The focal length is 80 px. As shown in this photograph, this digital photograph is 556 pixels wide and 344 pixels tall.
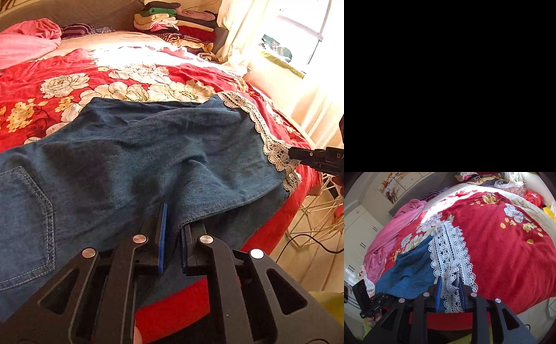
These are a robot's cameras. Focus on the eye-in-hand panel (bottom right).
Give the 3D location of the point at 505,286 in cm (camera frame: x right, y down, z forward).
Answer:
(9.1, 4.5, 10.1)

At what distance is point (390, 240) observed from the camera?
69.8cm

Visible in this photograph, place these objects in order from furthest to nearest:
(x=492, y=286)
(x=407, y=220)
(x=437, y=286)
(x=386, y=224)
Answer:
(x=386, y=224) → (x=407, y=220) → (x=492, y=286) → (x=437, y=286)

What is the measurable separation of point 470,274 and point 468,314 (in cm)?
7.4

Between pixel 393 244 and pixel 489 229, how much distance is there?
918 millimetres

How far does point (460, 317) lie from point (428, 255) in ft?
0.51

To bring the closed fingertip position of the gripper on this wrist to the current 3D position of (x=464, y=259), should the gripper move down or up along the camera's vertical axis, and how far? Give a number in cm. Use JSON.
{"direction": "up", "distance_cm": 3.5}

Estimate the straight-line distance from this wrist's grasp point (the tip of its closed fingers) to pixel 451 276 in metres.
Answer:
0.008

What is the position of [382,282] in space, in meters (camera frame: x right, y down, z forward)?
(-0.340, 0.123, 0.295)

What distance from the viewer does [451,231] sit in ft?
0.64

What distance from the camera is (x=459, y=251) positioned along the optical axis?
16.8 cm

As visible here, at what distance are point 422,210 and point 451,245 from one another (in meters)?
1.13

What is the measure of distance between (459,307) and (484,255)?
0.340ft

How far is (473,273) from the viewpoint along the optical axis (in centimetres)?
13.8

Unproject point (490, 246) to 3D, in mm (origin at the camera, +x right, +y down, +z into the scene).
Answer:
(81, -24, 142)

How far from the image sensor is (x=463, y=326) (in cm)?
11.0

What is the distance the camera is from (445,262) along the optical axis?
0.17 metres

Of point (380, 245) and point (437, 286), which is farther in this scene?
point (380, 245)

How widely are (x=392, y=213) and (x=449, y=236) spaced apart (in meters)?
2.63

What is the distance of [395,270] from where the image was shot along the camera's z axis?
10.10 inches

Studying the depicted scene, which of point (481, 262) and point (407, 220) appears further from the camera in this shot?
point (407, 220)

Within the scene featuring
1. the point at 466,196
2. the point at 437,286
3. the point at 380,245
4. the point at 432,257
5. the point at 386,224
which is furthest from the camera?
the point at 386,224

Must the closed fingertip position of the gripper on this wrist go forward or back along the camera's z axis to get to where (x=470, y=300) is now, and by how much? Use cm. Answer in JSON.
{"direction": "back", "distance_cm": 5.7}

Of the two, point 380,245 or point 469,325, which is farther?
point 380,245

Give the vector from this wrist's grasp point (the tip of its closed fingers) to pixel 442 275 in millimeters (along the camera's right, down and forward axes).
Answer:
(-14, -5, 27)

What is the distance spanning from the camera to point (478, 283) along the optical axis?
12.6 centimetres

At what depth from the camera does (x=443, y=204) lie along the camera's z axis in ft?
1.55
